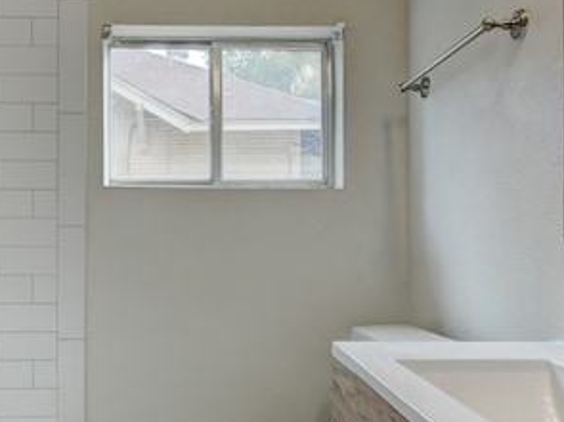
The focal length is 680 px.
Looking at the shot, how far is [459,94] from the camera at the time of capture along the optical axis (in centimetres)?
192

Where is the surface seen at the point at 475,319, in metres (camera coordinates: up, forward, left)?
(-0.30, 1.83, -0.52)

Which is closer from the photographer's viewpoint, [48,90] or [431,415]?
[431,415]

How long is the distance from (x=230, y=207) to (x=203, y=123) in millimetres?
335

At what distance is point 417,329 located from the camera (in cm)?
226

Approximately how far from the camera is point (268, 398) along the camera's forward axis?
7.91 ft

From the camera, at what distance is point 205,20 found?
2.43 m

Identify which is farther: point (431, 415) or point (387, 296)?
point (387, 296)

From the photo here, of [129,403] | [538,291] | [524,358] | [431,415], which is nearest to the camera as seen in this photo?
[431,415]

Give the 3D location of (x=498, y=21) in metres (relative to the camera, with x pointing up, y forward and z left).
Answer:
(0.46, 1.63, -0.52)

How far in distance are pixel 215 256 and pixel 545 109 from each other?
1.32 m

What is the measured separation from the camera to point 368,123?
8.06ft

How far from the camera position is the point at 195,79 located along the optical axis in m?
2.51

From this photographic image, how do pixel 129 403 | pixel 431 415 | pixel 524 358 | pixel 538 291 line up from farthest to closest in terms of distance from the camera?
1. pixel 129 403
2. pixel 538 291
3. pixel 524 358
4. pixel 431 415

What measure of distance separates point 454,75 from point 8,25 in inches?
61.2

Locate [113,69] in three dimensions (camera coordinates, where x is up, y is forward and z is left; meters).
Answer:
(0.51, 2.49, 0.61)

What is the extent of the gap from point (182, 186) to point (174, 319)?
1.56 ft

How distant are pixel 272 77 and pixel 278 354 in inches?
39.8

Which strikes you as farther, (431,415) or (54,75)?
(54,75)

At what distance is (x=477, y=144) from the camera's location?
1794 mm

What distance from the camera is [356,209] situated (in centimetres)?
245

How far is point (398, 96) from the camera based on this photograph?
246 centimetres

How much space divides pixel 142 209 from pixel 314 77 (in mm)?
793
